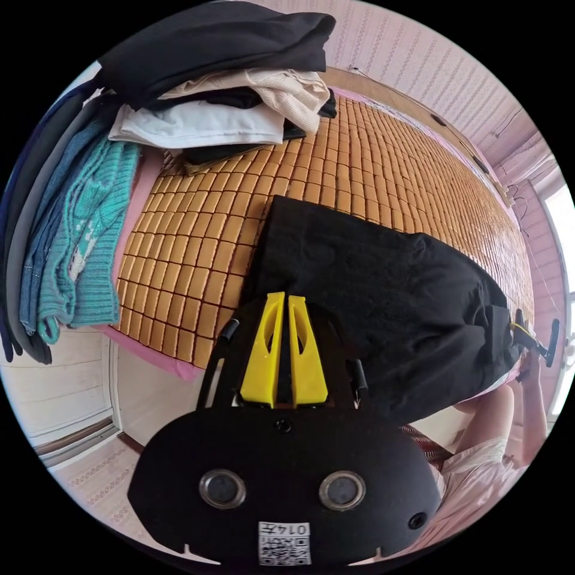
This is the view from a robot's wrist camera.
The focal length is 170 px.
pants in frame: yes
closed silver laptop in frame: no
